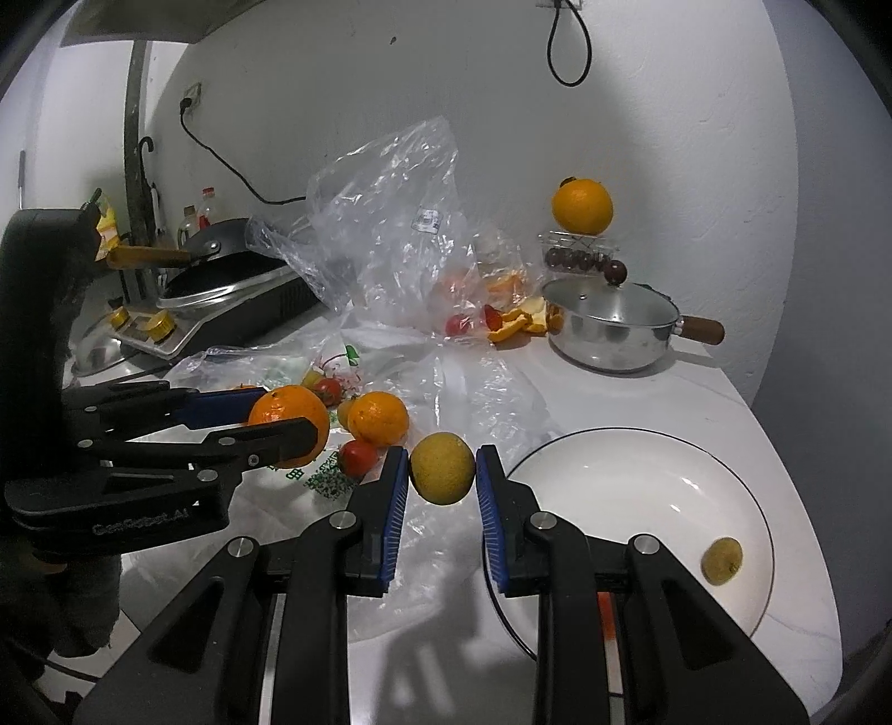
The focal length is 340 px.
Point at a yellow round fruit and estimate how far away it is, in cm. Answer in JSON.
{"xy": [442, 469], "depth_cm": 10.9}
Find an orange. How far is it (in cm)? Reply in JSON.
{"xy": [581, 205], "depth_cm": 42.5}
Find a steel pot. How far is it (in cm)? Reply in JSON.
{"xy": [611, 329], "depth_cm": 30.5}
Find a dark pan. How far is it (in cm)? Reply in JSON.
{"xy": [229, 279], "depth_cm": 42.7}
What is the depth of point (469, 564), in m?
0.164
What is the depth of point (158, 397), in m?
0.128
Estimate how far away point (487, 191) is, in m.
0.570
